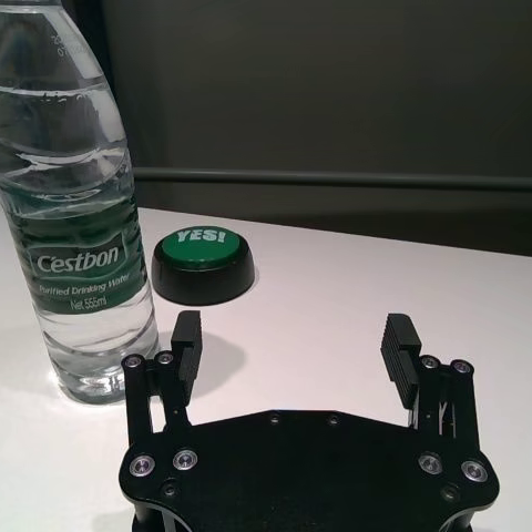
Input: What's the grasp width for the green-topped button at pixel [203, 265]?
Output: ~8.3 cm
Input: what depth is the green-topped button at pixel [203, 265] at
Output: ~33.7 cm
